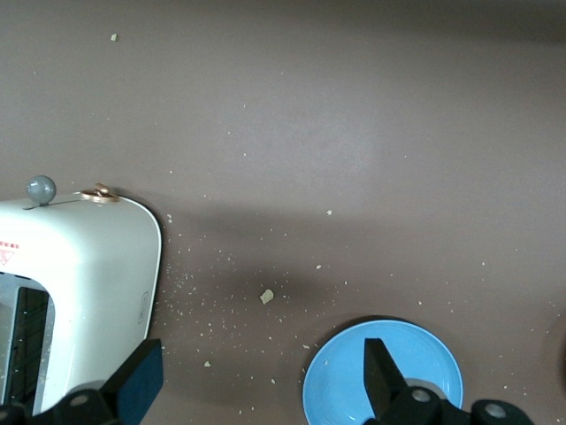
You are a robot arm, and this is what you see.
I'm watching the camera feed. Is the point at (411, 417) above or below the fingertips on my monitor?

below

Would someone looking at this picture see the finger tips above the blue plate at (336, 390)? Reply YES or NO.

YES

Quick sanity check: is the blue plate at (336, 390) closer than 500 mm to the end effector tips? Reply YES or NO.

YES

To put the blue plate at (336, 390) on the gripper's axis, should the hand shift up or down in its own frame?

down

